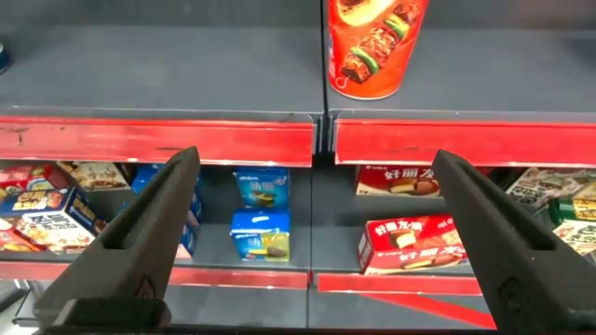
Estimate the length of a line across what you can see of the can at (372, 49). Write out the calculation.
Actual span ≈ 6.4 cm
Endpoints: (329, 49), (412, 49)
Span in pixels = 412 - 329 = 83 px
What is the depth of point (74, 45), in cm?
33.0
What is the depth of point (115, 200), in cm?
66.4
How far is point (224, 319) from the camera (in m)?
0.86
